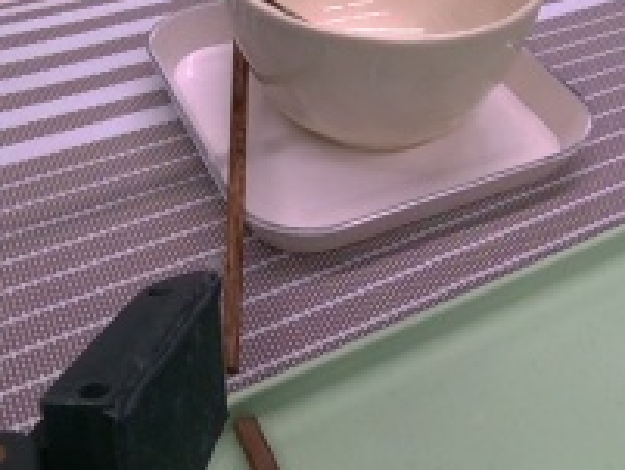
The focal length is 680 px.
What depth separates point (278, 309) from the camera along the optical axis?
22.0 centimetres

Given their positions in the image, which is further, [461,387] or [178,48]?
[178,48]

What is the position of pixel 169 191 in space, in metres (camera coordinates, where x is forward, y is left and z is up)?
(0.258, 0.053, 0.016)

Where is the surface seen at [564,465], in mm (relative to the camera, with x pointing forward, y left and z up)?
(180, -70, -64)

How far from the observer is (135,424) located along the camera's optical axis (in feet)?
0.23

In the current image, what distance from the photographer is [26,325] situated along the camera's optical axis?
21.6 cm

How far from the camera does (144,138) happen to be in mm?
279

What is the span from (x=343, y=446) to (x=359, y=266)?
68 mm

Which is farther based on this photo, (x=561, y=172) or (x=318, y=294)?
(x=561, y=172)

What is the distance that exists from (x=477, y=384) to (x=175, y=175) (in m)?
0.14

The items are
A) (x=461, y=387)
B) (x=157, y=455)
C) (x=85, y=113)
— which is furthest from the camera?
(x=85, y=113)

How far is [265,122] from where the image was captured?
0.28 metres

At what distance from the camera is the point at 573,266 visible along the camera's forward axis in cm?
22.1

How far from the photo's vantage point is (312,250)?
23.2 cm

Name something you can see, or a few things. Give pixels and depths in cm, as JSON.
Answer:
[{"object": "cream bowl", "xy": [384, 10], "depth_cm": 30.0}, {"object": "square plate", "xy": [408, 163], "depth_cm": 26.6}, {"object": "green tray", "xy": [576, 418], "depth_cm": 19.0}]

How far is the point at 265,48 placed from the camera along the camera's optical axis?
8.99 inches

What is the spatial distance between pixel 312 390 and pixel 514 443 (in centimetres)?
6.0

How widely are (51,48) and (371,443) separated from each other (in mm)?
239
